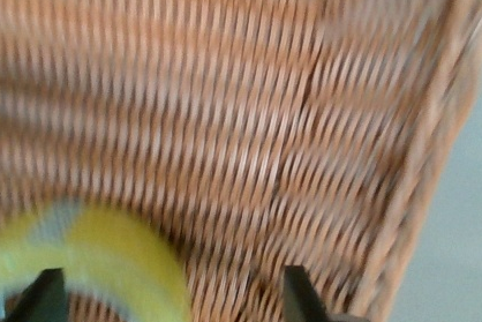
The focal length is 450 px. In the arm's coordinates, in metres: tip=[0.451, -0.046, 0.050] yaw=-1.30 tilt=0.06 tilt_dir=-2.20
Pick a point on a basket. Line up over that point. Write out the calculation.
Basket: pixel (234, 73)
Where the gripper would land: (175, 232)
Error right in the picture ≈ 0.028 m
Error up in the picture ≈ 0.073 m
Picture right, in the arm's axes = (cos(yaw), sin(yaw)) = (cos(-1.30), sin(-1.30)) = (0.267, -0.964)
Picture up, in the arm's axes = (-sin(yaw), cos(yaw)) = (0.964, 0.267)
Move = error right × picture right + error up × picture up = 0.028 × (0.267, -0.964) + 0.073 × (0.964, 0.267) = (0.078, -0.008) m
Target = tip + move = (0.451, -0.046) + (0.078, -0.008) = (0.529, -0.054) m
Length of the move = √(0.078² + (-0.008)²) = 0.078 m
Lined up already (within 0.02 m)? 0.078 ≥ 0.02, so no
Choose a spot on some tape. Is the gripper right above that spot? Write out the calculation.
Tape: pixel (126, 261)
Where the gripper would land: (175, 232)
Error right in the picture ≈ -0.018 m
Error up in the picture ≈ 0.007 m (as if seen from straight overhead; perspective puts the point's pixel below the landing spot)
Picture right, in the arm's axes = (cos(yaw), sin(yaw)) = (cos(-1.30), sin(-1.30)) = (0.267, -0.964)
Picture up, in the arm's axes = (-sin(yaw), cos(yaw)) = (0.964, 0.267)
Move = error right × picture right + error up × picture up = -0.018 × (0.267, -0.964) + 0.007 × (0.964, 0.267) = (0.002, 0.019) m
Target = tip + move = (0.451, -0.046) + (0.002, 0.019) = (0.453, -0.027) m
Length of the move = √(0.002² + 0.019²) = 0.019 m
Lined up (within 0.02 m)? 0.019 < 0.02, so yes
